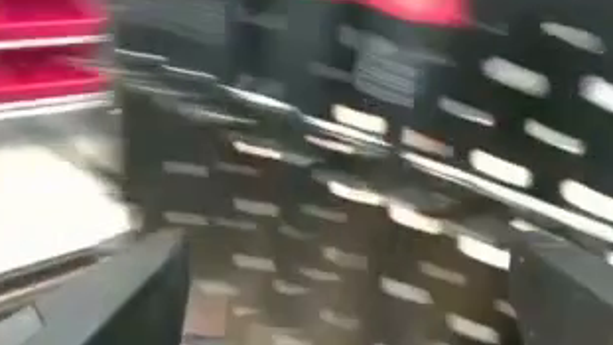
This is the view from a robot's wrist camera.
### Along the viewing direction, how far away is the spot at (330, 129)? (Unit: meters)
~0.178 m

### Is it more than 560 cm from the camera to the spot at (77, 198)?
No

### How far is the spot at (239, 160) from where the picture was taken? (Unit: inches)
~8.1 in

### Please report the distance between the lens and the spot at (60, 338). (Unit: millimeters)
~65 mm

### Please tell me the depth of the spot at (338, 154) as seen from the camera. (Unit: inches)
~7.1 in

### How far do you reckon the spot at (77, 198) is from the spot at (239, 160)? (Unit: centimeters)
~289.1 cm

